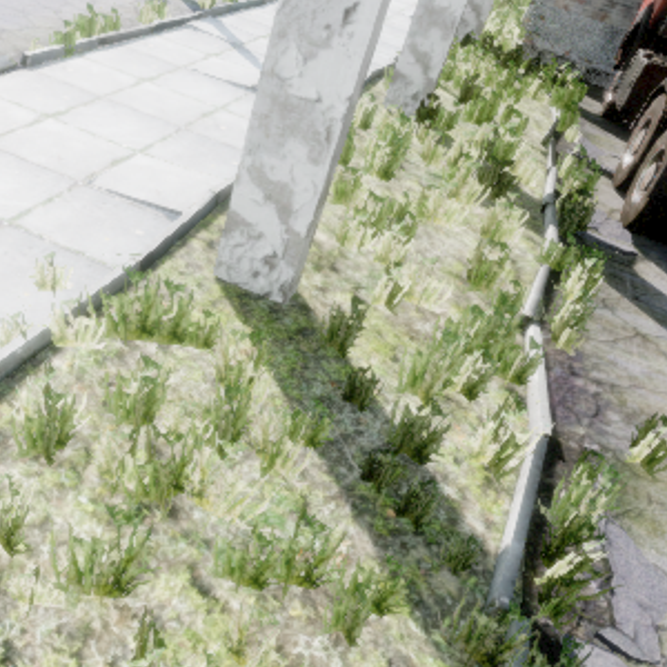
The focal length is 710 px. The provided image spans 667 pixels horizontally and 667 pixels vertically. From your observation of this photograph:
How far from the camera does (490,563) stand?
3820 millimetres

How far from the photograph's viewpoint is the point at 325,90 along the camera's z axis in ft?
14.6

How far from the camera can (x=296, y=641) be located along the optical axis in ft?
10.1

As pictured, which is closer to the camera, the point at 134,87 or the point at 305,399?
the point at 305,399

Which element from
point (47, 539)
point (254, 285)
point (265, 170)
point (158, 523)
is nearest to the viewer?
point (47, 539)

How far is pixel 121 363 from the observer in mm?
4165

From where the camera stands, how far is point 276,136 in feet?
15.3

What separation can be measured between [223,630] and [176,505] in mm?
684

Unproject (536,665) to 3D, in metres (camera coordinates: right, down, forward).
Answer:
(0.83, 1.39, 3.08)

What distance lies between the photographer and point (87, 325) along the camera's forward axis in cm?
436

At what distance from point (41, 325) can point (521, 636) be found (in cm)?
297

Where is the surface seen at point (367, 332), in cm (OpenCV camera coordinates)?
(22, -1, 530)

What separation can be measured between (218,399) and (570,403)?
2.68 m

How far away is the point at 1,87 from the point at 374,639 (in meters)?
6.56

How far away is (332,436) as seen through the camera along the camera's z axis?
423 centimetres

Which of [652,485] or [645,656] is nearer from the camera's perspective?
[645,656]

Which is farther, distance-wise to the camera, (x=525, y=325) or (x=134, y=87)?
(x=134, y=87)

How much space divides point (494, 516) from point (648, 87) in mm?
8635

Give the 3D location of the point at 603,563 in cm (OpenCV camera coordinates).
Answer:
(145, 126, 409)

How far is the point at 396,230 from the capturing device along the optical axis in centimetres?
610

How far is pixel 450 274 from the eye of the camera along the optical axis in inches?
257

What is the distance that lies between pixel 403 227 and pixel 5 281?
357cm

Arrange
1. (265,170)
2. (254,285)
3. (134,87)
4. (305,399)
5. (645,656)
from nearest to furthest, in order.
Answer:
(645,656)
(305,399)
(265,170)
(254,285)
(134,87)
